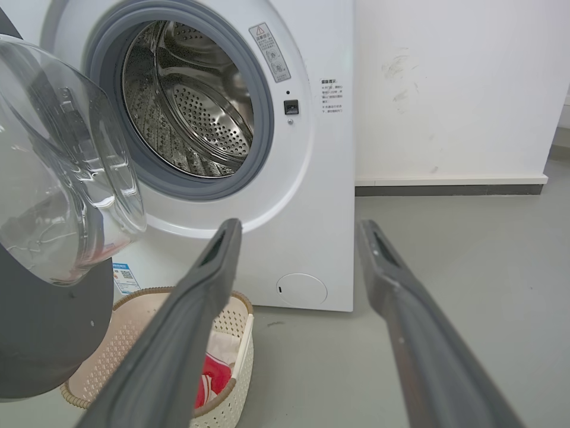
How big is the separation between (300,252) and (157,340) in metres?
0.529

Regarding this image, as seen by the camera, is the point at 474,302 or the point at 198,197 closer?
the point at 198,197

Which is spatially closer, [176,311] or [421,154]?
[176,311]

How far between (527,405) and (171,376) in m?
0.679

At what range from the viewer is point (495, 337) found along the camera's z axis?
59.2 centimetres

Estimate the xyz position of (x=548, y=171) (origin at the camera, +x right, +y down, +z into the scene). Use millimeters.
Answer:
(1059, -170, 1120)

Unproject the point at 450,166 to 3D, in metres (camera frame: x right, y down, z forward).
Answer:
(0.586, -0.169, 1.018)

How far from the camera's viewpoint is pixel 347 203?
20.08 inches

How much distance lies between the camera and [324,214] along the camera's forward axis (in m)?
0.532

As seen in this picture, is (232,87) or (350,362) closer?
(350,362)

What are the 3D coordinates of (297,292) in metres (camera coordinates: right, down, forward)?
(0.026, 0.174, 0.658)

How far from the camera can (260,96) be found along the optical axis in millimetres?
458

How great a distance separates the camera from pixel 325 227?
546 millimetres

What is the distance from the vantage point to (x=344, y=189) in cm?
49.6

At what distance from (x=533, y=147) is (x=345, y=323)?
87.1cm

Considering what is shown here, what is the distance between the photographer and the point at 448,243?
86.0cm

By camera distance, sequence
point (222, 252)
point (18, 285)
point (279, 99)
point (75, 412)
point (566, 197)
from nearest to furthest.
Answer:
point (222, 252)
point (18, 285)
point (279, 99)
point (75, 412)
point (566, 197)

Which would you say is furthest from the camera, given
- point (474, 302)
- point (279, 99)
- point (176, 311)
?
point (474, 302)

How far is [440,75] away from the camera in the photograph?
2.894 feet

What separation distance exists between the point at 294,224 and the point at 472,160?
79.6cm

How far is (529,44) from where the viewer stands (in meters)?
0.789

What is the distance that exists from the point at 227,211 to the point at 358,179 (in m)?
0.673

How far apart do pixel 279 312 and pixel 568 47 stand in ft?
3.579
